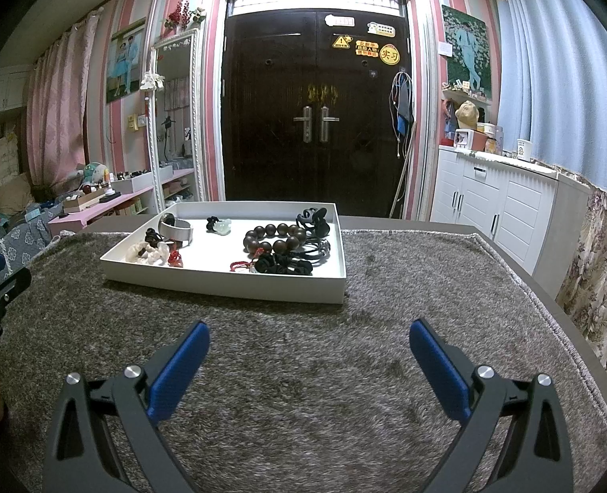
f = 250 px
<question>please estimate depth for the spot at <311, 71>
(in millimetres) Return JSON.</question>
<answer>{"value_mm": 1472}</answer>
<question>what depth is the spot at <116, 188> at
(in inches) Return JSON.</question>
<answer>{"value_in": 50.7}</answer>
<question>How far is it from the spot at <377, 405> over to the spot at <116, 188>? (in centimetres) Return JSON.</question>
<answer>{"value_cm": 183.5}</answer>
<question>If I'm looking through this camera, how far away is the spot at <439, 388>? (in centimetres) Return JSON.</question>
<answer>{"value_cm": 6.5}</answer>
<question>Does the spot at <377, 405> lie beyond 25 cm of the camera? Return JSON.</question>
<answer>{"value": false}</answer>
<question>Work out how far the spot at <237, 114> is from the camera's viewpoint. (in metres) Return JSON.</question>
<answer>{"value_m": 1.640}</answer>
